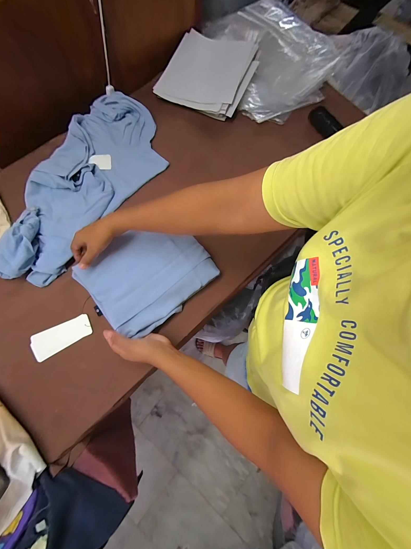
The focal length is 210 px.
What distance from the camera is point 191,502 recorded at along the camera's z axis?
43.32 inches

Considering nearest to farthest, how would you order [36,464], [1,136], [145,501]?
[36,464], [1,136], [145,501]

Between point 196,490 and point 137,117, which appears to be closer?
point 137,117

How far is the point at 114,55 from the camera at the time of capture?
1.775 feet

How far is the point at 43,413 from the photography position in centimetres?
38.3

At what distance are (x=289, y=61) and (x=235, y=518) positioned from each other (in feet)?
6.648

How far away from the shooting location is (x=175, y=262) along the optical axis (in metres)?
0.448

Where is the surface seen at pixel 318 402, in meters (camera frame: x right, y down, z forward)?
(0.094, 0.108, 0.176)

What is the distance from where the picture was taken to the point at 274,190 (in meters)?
0.245

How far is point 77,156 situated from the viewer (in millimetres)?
541

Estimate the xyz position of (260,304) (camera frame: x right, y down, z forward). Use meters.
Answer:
(0.103, 0.059, 0.400)

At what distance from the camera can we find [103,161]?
1.771 ft

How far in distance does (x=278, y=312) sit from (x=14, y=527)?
0.608 m

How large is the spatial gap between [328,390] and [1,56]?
880 millimetres

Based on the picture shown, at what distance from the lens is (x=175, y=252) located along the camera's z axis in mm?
450

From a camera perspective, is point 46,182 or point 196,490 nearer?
point 46,182

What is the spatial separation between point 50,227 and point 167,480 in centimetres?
142.0

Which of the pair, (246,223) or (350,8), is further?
(350,8)

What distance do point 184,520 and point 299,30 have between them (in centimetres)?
211.5

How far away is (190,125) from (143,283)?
49.4 centimetres

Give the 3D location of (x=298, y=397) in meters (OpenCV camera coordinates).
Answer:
(0.086, 0.116, 0.197)

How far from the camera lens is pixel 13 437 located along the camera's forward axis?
34.0 cm

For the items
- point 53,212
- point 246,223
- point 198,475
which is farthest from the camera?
point 198,475
